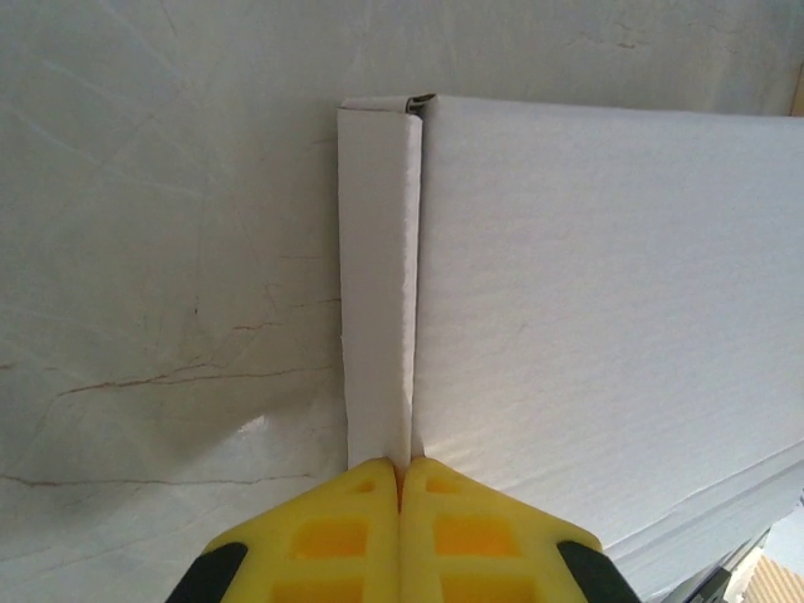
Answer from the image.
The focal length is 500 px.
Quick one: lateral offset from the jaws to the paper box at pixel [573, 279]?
0.035 metres right
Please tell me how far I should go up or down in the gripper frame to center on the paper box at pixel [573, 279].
0.033 metres up
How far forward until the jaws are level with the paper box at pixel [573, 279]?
Approximately 0.023 metres
